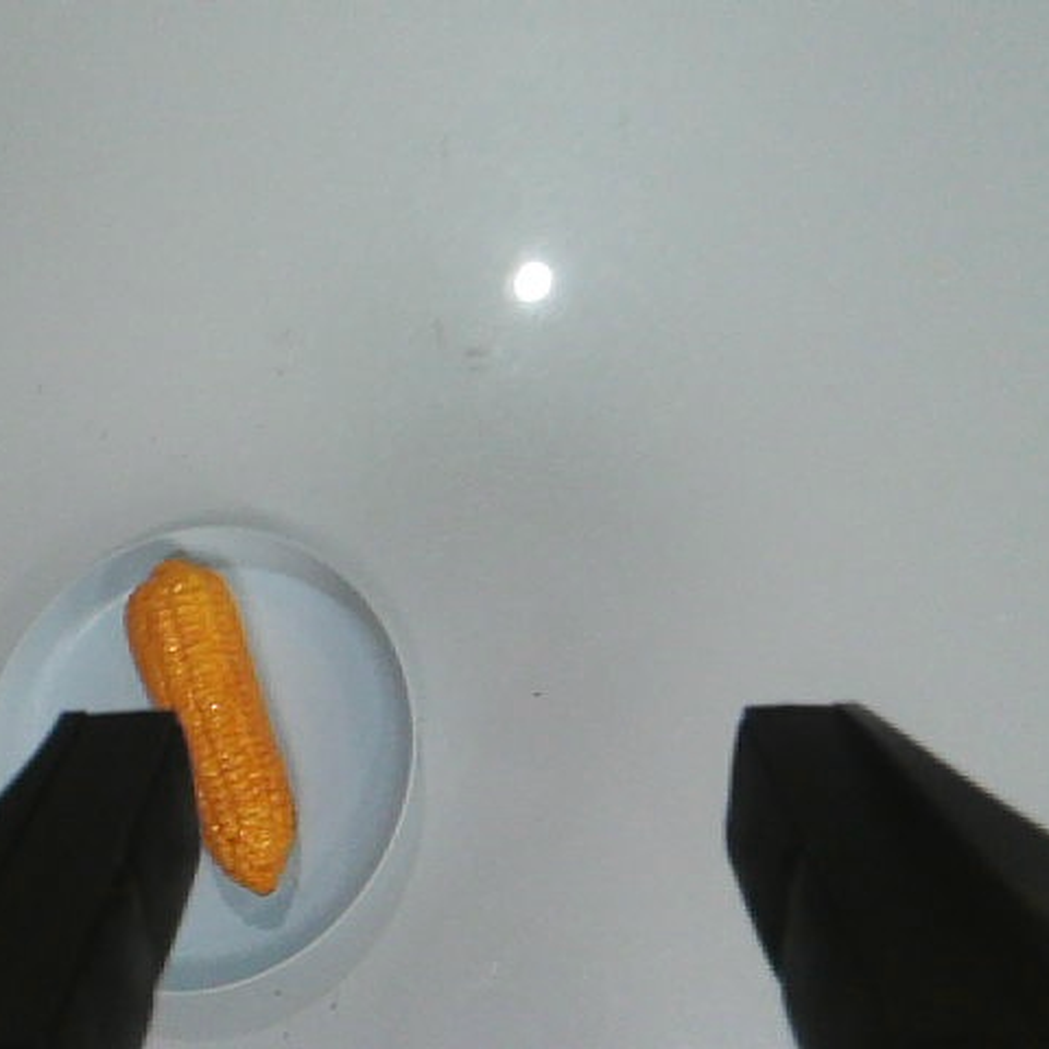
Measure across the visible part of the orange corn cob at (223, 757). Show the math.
Actual size ~ 13.5 cm
Endpoints: (164, 563), (265, 893)
Apparent size = sqrt((265 - 164)**2 + (893 - 563)**2) = 345 px
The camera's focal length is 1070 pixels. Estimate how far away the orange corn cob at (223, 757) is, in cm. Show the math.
Distance = focal length * actual size / apparent size = 1070 * 13.5 / 345 = 41.9 cm
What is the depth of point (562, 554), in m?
0.461
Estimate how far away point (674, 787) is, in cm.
43.0
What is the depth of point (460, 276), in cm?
50.2
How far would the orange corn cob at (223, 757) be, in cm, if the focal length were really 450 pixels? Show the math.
Distance = focal length * actual size / apparent size = 450 * 13.5 / 345 = 17.6 cm
